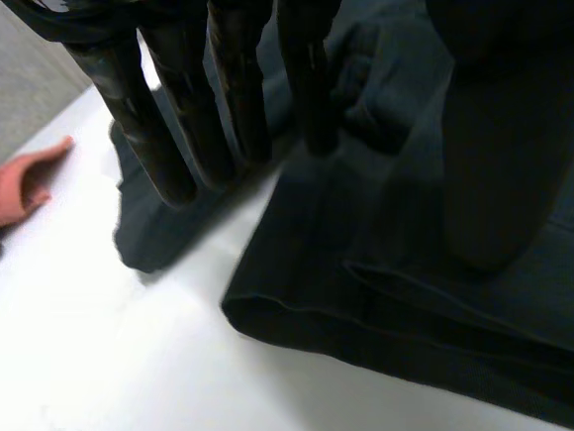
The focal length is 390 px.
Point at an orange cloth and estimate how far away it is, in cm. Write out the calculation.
Position in the image: (22, 183)
Opposite edges: (18, 155), (38, 207)
Size in the image = sqrt((38 - 18)^2 + (207 - 155)^2) = 56 px
Physical size: about 5.6 cm
Distance = focal length * physical size / size in the image = 390 * 5.6 / 56 = 39.0 cm
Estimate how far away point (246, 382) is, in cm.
16.6
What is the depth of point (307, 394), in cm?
15.4
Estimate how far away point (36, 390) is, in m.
0.22
